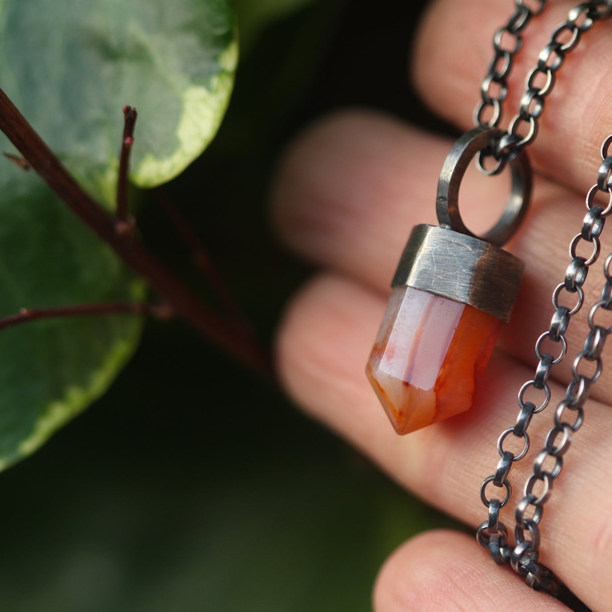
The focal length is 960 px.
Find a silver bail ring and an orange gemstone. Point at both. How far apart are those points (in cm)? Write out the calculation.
Silver bail ring: at (458, 174), depth ≈ 10.6 cm
Orange gemstone: at (429, 357), depth ≈ 10.3 cm
Offset across the image ≈ 2.0 cm
Depth offset = 10.6 - 10.3 = 0.3 cm
Distance = √(offset across the image² + depth offset²) = √(2.0² + 0.3²) = 2.0 cm
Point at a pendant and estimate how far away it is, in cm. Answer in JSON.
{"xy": [449, 300], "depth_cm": 10.3}
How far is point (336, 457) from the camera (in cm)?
15.0
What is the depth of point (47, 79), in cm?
10.8
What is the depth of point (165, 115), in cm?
10.6
